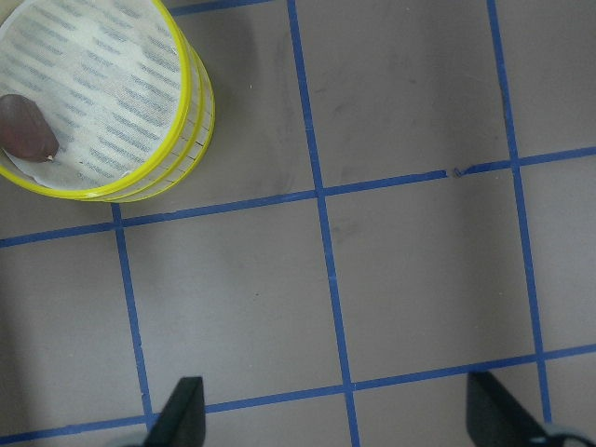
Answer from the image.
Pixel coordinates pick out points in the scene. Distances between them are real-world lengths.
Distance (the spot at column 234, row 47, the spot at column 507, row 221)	38.7 centimetres
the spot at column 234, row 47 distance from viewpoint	50.8 centimetres
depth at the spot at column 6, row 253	51.2 centimetres
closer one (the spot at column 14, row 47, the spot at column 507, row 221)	The spot at column 14, row 47
